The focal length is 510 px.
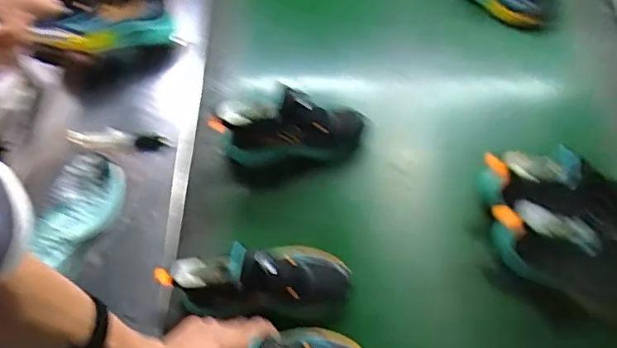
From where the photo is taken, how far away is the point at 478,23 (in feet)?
3.290

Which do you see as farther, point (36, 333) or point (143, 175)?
point (143, 175)

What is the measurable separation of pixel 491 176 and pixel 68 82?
83.3 centimetres

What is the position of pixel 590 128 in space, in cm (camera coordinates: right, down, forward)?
(59.1, -9.6, 107.7)

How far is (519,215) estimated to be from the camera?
27.19 inches

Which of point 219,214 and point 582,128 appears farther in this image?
point 582,128

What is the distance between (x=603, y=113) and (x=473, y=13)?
340 millimetres

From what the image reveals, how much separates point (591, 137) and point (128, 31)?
37.21 inches

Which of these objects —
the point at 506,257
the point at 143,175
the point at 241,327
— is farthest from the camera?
the point at 143,175

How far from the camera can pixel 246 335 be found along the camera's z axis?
1.949 feet

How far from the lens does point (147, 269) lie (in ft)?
2.411

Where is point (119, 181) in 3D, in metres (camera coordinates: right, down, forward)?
(-0.283, 0.011, 0.770)

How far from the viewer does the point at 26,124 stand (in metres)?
0.938

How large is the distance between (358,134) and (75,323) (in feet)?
1.697

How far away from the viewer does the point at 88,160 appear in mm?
760

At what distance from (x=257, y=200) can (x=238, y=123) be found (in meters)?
0.132

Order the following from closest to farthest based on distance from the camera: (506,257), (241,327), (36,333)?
(36,333) < (241,327) < (506,257)

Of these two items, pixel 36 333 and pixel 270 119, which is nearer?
pixel 36 333

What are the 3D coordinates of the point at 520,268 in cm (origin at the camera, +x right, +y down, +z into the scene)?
(29.6, 13.1, 71.8)

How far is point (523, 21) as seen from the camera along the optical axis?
93.8 cm

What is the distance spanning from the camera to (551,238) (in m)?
0.677

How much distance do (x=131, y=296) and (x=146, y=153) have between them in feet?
0.752

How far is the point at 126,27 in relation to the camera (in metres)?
0.876
